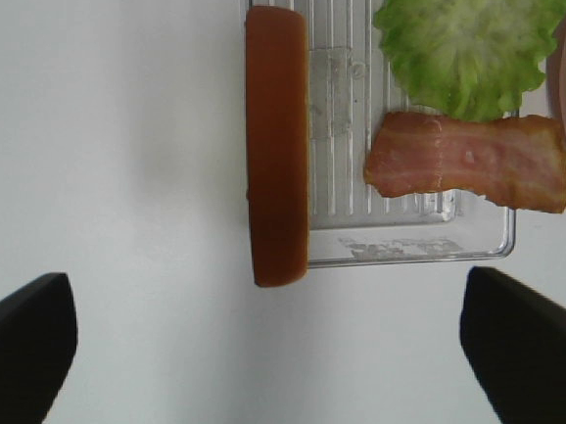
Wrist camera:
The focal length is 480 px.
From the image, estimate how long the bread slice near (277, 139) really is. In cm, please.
9.0
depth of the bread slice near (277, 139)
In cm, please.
14.6
